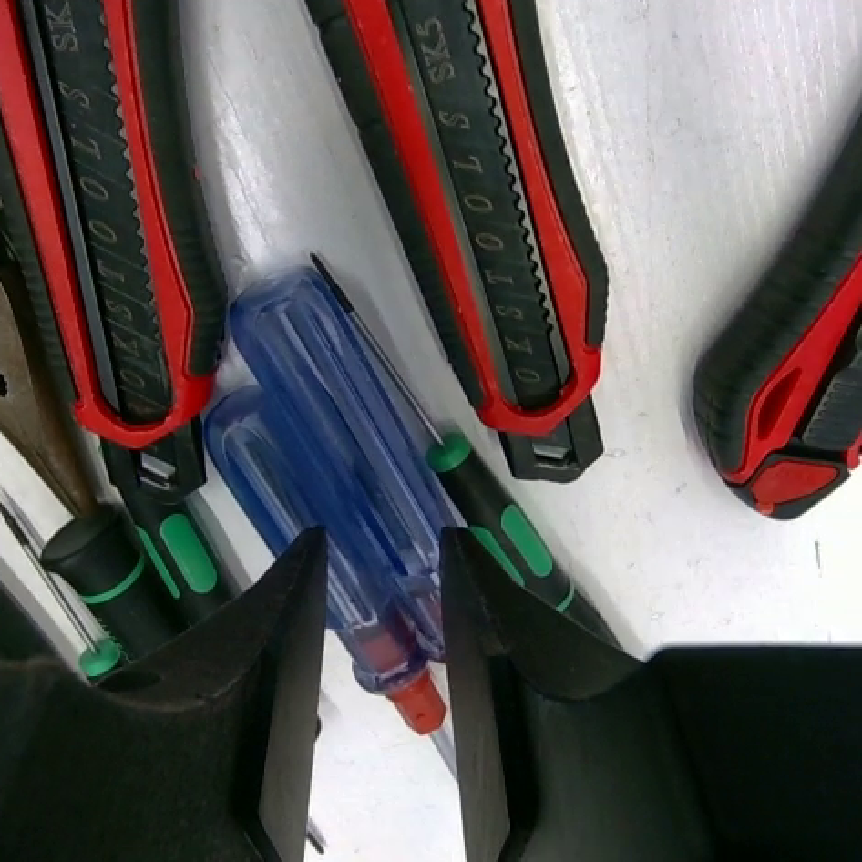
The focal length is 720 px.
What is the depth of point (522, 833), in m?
0.064
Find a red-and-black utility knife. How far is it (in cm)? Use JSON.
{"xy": [440, 68], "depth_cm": 11.1}
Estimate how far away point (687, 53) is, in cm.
12.4
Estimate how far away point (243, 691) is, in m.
0.067
